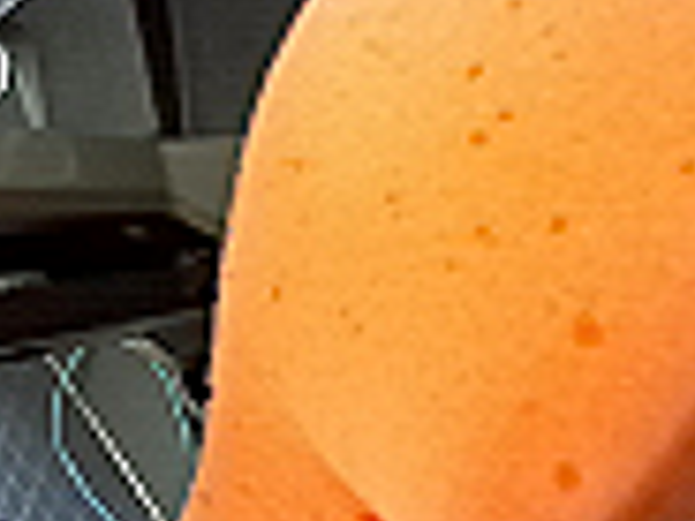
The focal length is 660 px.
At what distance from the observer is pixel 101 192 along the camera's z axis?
26.6 centimetres

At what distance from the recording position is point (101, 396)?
55.5cm

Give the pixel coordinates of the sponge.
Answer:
(555, 252)

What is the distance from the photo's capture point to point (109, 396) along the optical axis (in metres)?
0.551

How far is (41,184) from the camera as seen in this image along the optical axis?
0.242m

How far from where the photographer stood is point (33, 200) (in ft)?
0.782

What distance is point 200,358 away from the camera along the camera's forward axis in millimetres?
460

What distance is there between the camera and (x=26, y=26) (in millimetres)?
574
